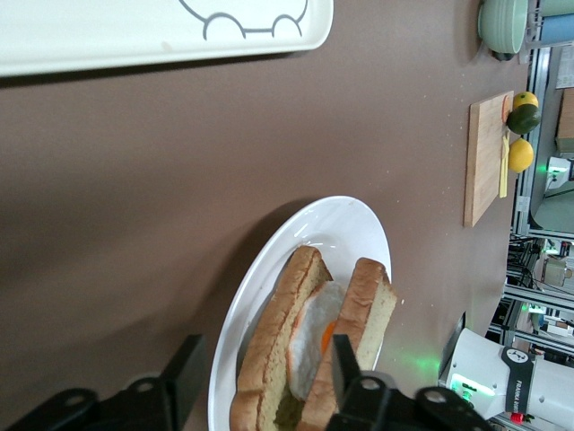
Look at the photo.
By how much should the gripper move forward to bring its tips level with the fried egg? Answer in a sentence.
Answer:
In the gripper's forward direction, the gap from the tips to the fried egg measures 0.081 m.
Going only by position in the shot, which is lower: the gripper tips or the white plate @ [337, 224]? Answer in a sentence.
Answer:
In the shot, the gripper tips appear lower than the white plate @ [337, 224].
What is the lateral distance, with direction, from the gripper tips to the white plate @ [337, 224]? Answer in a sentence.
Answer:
The side-to-side move that centers the gripper on the white plate @ [337, 224] is 0.049 m right.
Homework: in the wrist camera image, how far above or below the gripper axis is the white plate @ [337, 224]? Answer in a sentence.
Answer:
In the end effector frame, the vertical misalignment between the approach axis and the white plate @ [337, 224] is 0.047 m up.
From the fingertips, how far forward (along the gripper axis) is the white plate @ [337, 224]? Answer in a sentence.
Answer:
The approach-axis offset between the TCP and the white plate @ [337, 224] is 0.121 m.
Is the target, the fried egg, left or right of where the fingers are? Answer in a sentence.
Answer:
Horizontally, the fried egg is offset from the gripper to the right.
